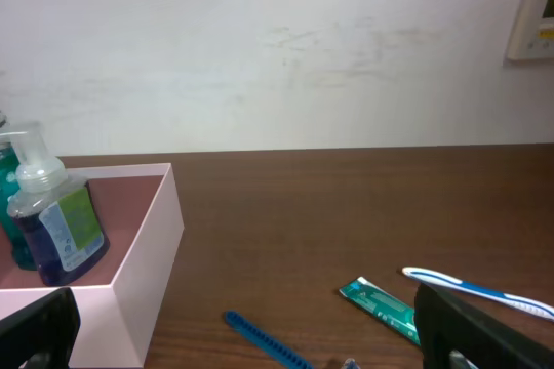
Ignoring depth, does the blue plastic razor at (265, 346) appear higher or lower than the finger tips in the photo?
lower
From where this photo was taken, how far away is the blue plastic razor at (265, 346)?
26.5 cm
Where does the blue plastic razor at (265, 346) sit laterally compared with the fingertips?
right 2.2 cm
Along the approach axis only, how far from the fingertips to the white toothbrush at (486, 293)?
15.4 cm
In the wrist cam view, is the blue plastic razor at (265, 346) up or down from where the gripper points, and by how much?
down 15.8 cm
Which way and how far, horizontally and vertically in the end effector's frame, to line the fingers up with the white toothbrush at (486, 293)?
right 21.9 cm, down 13.8 cm
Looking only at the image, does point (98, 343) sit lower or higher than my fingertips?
lower
